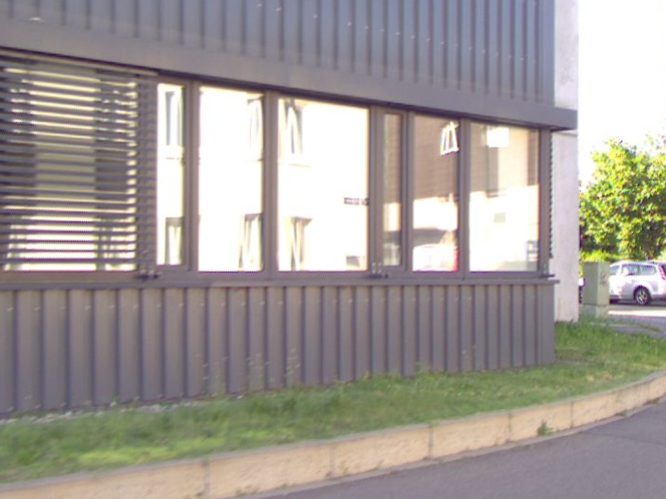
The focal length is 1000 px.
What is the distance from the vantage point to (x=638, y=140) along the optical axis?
42.6 m

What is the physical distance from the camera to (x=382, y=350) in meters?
9.35

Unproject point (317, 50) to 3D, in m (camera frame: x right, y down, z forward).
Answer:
(-0.16, -1.71, 8.93)

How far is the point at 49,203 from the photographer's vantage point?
7.01 m

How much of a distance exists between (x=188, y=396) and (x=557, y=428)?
9.92 ft

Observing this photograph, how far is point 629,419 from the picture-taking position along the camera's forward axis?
908 cm

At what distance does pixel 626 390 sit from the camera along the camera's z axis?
9.50 m

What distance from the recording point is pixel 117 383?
294 inches

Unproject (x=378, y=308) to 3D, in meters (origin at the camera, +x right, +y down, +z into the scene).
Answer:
(0.40, 0.53, 9.35)

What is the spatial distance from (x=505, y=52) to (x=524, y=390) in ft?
12.2

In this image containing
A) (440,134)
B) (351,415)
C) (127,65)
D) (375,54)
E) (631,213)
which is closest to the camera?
(351,415)

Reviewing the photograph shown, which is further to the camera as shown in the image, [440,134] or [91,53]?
[440,134]

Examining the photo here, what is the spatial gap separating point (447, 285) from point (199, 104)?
10.6 feet

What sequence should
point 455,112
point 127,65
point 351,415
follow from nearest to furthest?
point 351,415 < point 127,65 < point 455,112

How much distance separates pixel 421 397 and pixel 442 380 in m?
1.31

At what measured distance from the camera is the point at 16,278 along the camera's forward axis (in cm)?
700

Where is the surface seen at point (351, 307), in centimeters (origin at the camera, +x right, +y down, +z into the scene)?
(15, 51, 913)

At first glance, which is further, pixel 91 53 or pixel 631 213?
pixel 631 213

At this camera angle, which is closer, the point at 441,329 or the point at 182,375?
the point at 182,375

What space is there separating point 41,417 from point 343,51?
420 cm

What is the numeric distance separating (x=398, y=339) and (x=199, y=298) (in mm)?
2309

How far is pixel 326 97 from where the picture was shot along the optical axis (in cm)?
898

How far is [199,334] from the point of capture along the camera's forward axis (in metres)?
7.99
